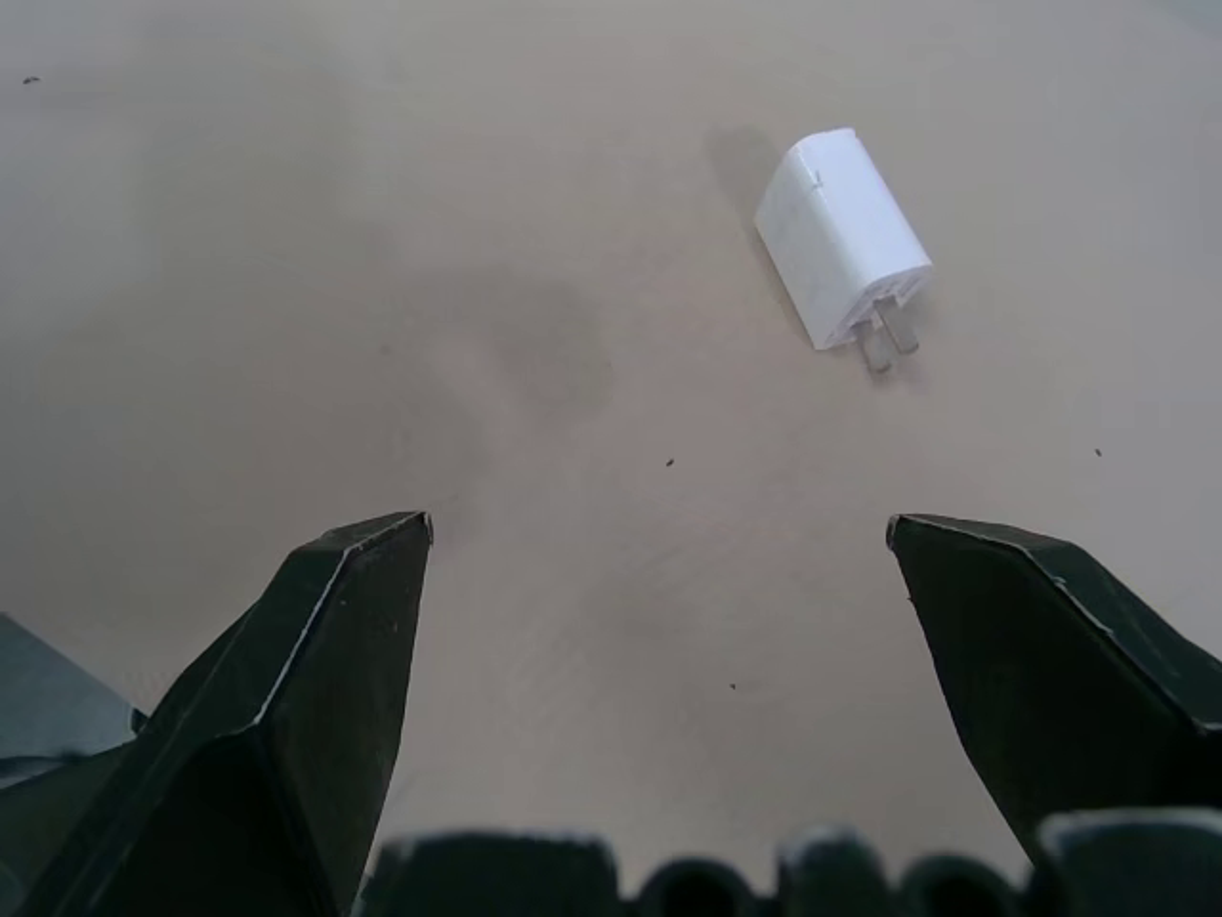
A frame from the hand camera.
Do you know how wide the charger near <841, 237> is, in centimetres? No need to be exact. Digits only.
3

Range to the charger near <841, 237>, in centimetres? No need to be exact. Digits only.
17

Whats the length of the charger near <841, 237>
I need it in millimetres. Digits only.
58

